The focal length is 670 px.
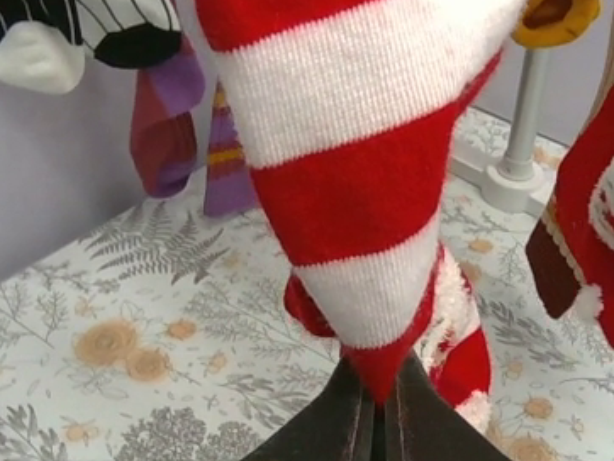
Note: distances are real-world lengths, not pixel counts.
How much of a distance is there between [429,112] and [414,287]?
0.025 metres

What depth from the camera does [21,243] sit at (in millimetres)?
610

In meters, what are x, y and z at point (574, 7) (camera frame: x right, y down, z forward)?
(0.152, -0.127, 0.371)

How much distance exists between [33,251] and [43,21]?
279 mm

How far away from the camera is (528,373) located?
47.6 centimetres

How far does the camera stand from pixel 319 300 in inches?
3.54

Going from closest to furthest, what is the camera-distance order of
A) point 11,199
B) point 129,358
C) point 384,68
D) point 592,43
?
point 384,68 < point 129,358 < point 11,199 < point 592,43

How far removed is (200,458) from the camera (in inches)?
17.31

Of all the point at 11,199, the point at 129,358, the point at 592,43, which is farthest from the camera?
the point at 592,43

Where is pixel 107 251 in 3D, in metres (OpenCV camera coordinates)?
(-0.170, 0.019, 0.598)

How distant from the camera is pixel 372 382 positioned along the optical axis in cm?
10.7

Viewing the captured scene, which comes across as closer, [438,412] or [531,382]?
[438,412]

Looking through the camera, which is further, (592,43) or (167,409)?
(592,43)

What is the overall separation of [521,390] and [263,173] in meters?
0.434

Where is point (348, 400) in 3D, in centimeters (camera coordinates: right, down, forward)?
(0.7, 2.7, 10.3)

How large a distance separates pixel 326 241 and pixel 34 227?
58.2 centimetres

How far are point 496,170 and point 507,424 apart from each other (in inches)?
10.32

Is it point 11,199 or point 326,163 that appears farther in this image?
point 11,199

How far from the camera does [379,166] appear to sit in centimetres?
8.1

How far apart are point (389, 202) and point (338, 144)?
0.034 ft

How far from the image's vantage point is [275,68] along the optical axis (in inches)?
2.94

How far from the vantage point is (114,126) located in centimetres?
63.4

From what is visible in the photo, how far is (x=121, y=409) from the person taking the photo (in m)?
0.473
